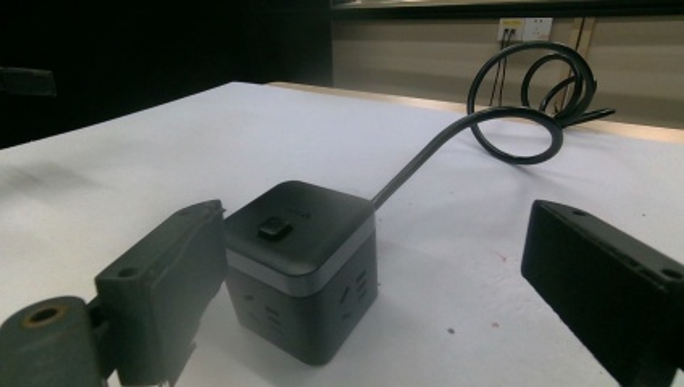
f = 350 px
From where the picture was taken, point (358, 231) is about 6 in away.
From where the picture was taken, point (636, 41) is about 42 in away.
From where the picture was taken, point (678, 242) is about 8 in away.
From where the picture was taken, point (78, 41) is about 30 in away.
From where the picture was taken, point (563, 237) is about 3 in away.
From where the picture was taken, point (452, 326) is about 7 in away.
